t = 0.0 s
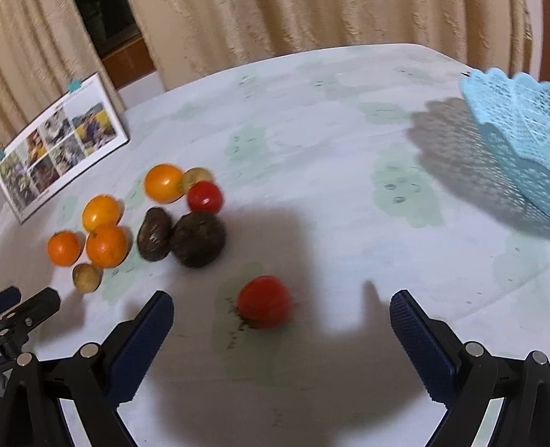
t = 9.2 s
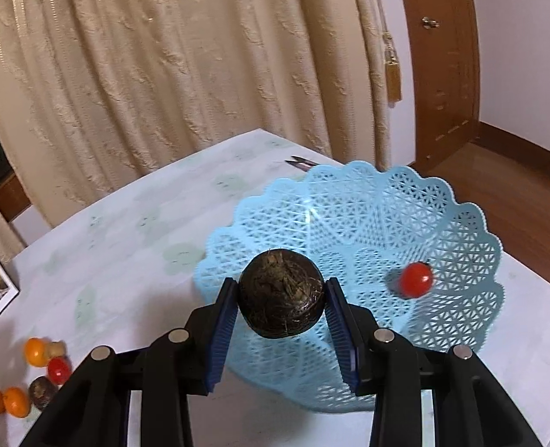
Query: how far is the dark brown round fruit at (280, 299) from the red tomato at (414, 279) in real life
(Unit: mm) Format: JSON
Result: {"estimate_mm": 118}
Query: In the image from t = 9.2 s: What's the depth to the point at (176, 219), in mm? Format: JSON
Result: {"estimate_mm": 359}
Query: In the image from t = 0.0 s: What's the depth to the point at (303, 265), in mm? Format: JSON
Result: {"estimate_mm": 156}
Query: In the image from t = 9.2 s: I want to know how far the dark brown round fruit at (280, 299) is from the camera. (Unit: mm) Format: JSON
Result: {"estimate_mm": 106}
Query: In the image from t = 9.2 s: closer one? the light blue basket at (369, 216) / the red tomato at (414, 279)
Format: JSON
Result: {"estimate": "red tomato"}
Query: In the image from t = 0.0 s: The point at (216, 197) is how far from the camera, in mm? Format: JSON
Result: {"estimate_mm": 198}
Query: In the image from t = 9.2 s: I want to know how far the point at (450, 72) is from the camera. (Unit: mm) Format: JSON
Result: {"estimate_mm": 1231}
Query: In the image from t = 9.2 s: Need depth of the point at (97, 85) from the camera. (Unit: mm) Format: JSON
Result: {"estimate_mm": 531}
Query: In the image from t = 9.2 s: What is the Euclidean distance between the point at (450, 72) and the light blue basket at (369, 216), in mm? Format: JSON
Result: {"estimate_mm": 1710}
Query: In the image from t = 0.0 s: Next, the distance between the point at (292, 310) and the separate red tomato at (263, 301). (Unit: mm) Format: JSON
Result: {"estimate_mm": 24}
